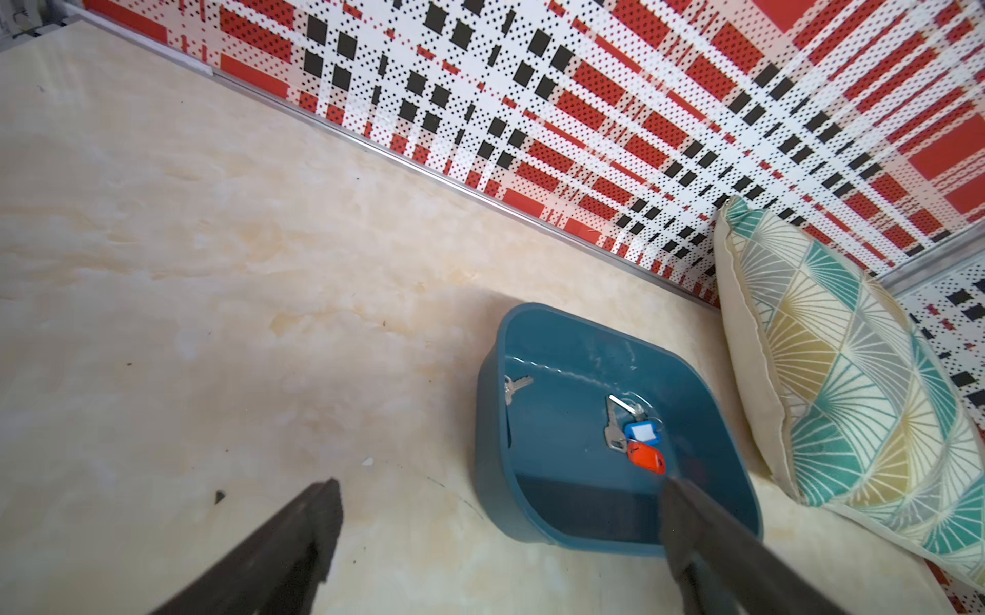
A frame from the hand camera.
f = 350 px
Lining my fingers up with the pillow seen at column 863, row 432 takes a sideways move of 14in to the right.
The Euclidean distance from the gripper fingertips to the red tag is 12in.
Along where the gripper points, the separation between its tips and the pillow is 7in.
